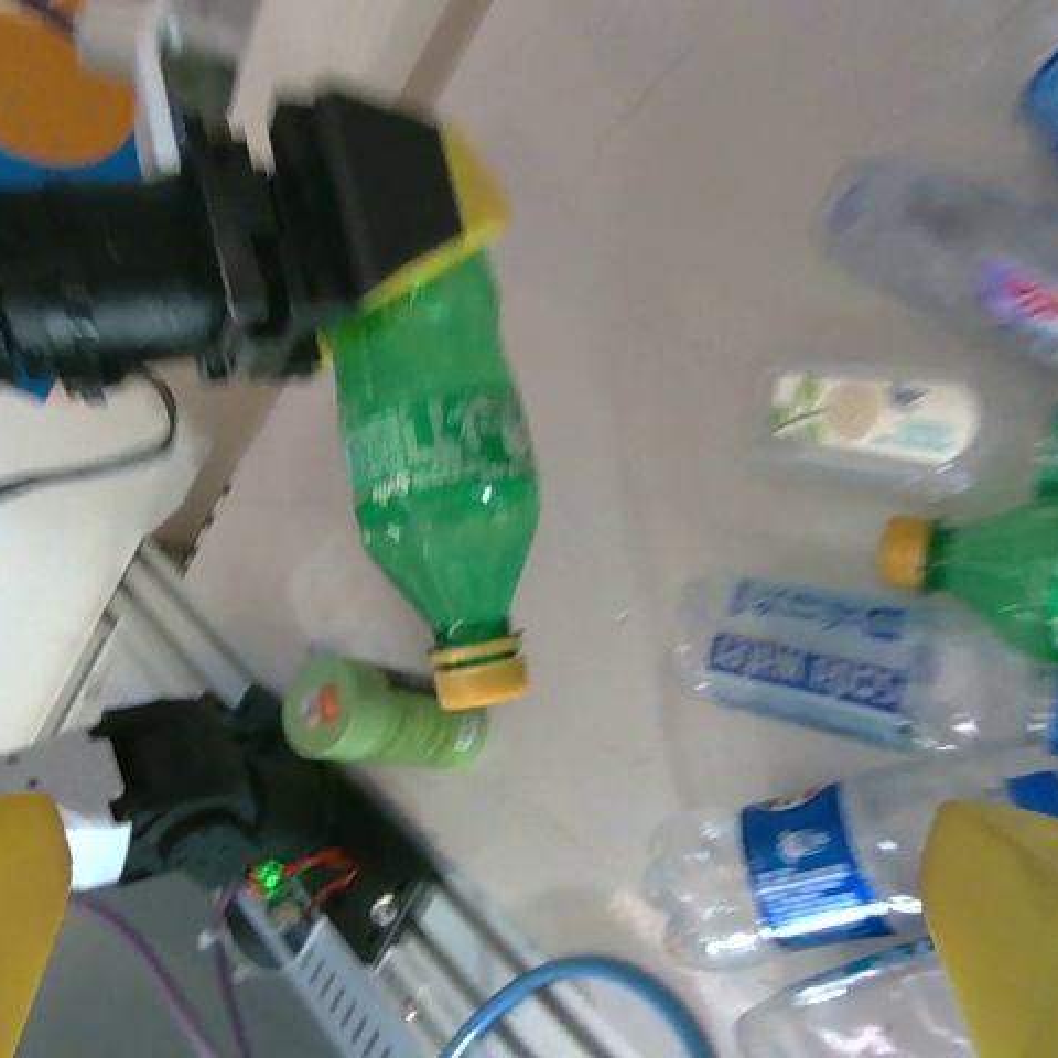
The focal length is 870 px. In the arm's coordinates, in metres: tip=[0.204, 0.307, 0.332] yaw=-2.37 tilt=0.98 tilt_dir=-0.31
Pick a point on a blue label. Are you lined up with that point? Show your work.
Blue label: at (812, 893)
Going straight down, the gripper lands at: (954, 847)
Gap right in the image ≈ -0.042 m
Gap up in the image ≈ -0.015 m
Image right, in the arm's axes = (cos(yaw), sin(yaw)) = (cos(-2.37), sin(-2.37)) = (-0.717, -0.697)
Image up, in the arm's axes = (-sin(yaw), cos(yaw)) = (0.697, -0.717)
Move = gap right × image right + gap up × image up = -0.042 × (-0.717, -0.697) + (-0.015) × (0.697, -0.717) = (0.020, 0.040) m
Target = tip + move = (0.204, 0.307) + (0.020, 0.040) = (0.224, 0.347) m
Length of the move = √(0.020² + 0.040²) = 0.045 m
Lined up (within 0.02 m)? 0.045 ≥ 0.02, so no
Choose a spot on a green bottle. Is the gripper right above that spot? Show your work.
Green bottle: at (435, 435)
Going straight down, the gripper lands at: (954, 847)
Gap right in the image ≈ -0.094 m
Gap up in the image ≈ 0.118 m
Image right, in the arm's axes = (cos(yaw), sin(yaw)) = (cos(-2.37), sin(-2.37)) = (-0.717, -0.697)
Image up, in the arm's axes = (-sin(yaw), cos(yaw)) = (0.697, -0.717)
Move = gap right × image right + gap up × image up = -0.094 × (-0.717, -0.697) + 0.118 × (0.697, -0.717) = (0.150, -0.019) m
Target = tip + move = (0.204, 0.307) + (0.150, -0.019) = (0.354, 0.288) m
Length of the move = √(0.150² + (-0.019)²) = 0.151 m
Lined up (within 0.02 m)? 0.151 ≥ 0.02, so no
